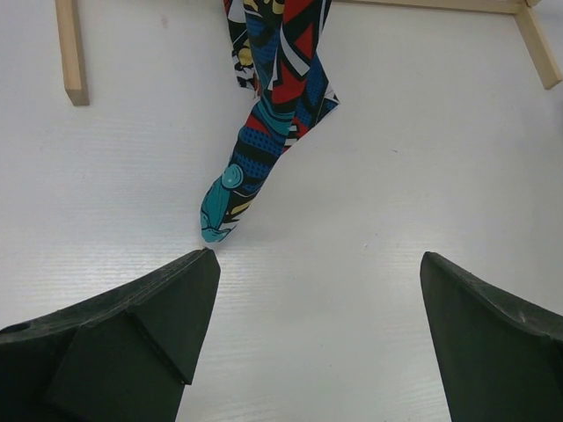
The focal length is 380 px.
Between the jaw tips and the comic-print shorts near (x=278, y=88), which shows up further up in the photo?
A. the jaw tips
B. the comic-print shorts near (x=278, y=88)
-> B.
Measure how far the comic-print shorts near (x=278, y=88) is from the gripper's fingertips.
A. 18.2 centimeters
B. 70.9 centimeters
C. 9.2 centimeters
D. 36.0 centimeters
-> C.
